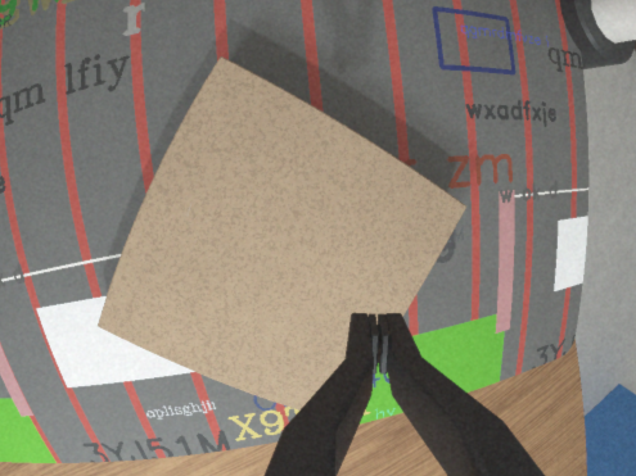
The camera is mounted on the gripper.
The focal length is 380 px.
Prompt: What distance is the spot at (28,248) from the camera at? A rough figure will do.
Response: 20 centimetres.

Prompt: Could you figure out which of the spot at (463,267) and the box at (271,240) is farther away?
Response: The spot at (463,267).

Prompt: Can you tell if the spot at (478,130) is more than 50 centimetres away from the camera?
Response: No.

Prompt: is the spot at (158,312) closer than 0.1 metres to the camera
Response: No.

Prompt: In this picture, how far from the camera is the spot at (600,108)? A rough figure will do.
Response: 130 centimetres.

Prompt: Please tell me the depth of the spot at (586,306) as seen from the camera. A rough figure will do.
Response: 151 centimetres.

